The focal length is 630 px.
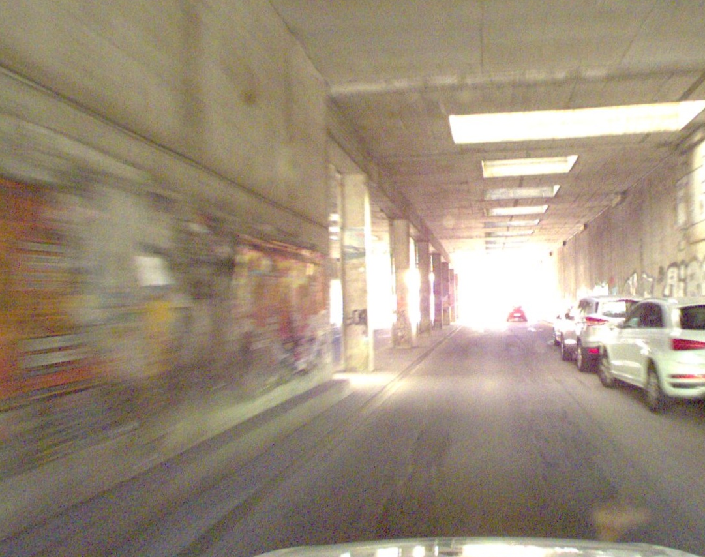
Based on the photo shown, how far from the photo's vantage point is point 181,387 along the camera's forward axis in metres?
5.34

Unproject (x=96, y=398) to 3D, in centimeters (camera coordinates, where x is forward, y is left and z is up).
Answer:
(424, 153, -74)

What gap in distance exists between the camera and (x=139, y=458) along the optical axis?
4.68 m

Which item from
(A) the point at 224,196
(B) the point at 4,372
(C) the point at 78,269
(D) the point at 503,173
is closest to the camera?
(B) the point at 4,372

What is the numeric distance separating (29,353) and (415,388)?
331 inches

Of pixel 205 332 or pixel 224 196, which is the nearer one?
pixel 205 332

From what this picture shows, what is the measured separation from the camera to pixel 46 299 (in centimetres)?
384

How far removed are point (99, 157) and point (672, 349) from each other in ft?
22.0

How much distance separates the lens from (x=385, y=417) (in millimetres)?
8539

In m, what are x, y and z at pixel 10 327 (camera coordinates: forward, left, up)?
(3.60, 1.71, -0.25)

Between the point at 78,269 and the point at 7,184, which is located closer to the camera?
the point at 7,184

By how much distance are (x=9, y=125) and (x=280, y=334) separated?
4.48 meters

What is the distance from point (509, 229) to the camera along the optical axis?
2868 cm

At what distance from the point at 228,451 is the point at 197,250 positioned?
1708mm

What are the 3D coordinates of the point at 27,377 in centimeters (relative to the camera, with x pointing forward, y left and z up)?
(365, 165, -52)

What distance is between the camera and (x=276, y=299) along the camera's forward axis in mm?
7637

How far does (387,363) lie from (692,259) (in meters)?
7.42

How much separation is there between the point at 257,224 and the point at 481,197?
1386cm

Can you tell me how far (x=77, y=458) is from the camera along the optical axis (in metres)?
4.06

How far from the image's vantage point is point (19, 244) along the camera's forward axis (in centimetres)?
366

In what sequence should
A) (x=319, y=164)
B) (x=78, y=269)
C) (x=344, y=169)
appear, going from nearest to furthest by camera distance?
1. (x=78, y=269)
2. (x=319, y=164)
3. (x=344, y=169)

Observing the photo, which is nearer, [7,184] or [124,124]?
[7,184]

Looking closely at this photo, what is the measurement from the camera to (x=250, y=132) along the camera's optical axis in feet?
23.2
